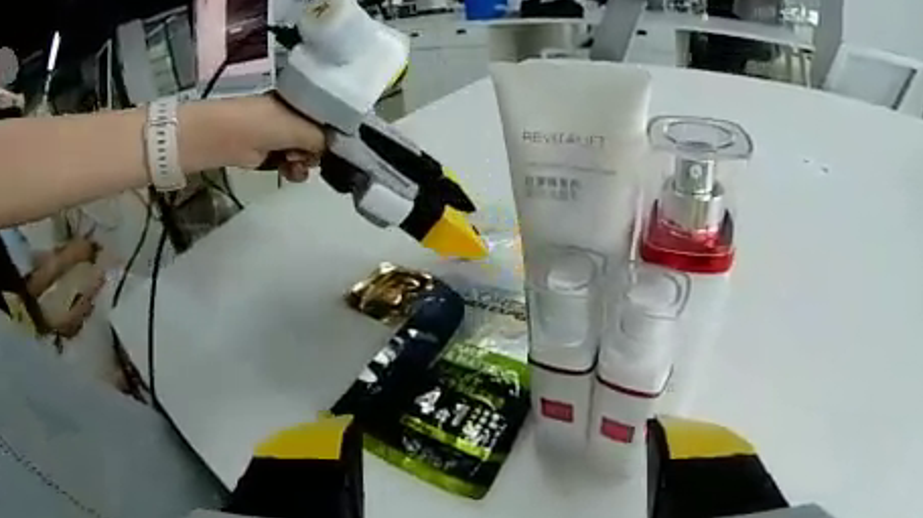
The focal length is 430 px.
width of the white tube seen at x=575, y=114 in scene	2 in.
